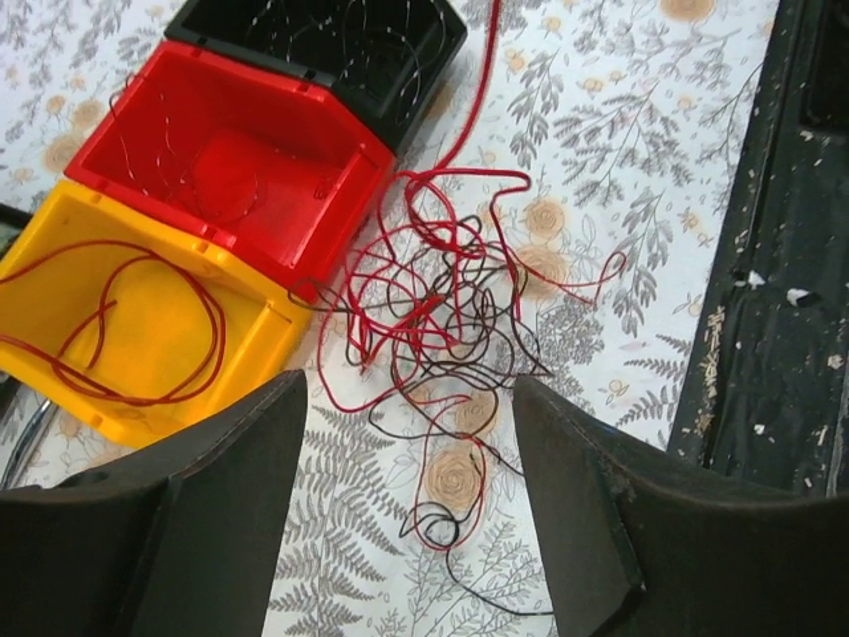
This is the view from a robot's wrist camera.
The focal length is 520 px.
If you compare the yellow bin at (x=157, y=339) and the black plastic bin at (x=381, y=53), the one nearest the gripper jaws is the yellow bin.
The left-right offset of the red plastic bin at (x=240, y=155) with respect to the end effector is 140 millimetres left.
The picture puts the red plastic bin at (x=240, y=155) at a depth of 416 millimetres.
